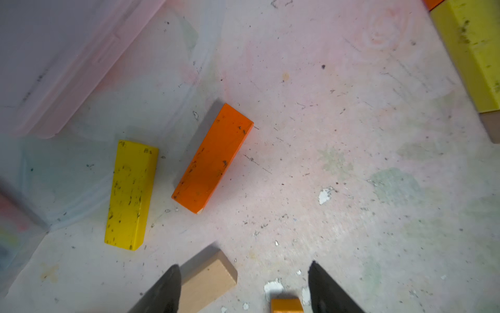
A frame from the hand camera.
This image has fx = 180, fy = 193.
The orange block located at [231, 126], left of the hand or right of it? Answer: left
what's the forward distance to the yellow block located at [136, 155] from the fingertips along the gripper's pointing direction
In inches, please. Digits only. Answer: 2.9
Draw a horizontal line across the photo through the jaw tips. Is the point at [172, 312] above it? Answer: no
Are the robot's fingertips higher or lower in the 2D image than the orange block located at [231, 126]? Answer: lower
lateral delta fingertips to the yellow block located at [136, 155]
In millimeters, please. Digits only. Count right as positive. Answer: -91
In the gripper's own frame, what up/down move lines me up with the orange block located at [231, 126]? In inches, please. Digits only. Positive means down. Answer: -2.0
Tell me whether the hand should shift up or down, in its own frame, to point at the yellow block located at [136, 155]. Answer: up
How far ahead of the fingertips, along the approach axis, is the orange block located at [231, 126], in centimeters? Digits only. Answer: 7.8
